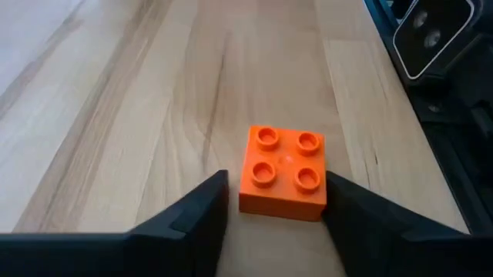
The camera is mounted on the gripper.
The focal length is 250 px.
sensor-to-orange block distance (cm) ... 9.3
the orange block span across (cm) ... 3.2
